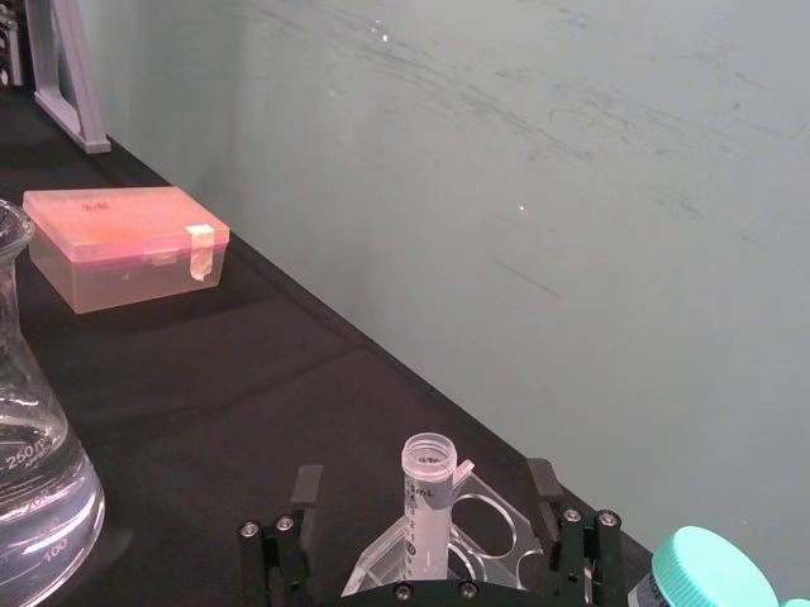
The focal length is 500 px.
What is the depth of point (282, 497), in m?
0.274
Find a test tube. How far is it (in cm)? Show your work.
Location: (428, 454)
Edges: (405, 506), (451, 506)
Span in pixels = 451 - 405 = 46 px
Physical span: about 1.6 cm
Distance from the camera = focal length * physical span / span in pixels = 500 * 1.6 / 46 = 17.4 cm
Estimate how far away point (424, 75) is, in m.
0.717
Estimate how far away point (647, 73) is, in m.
0.556
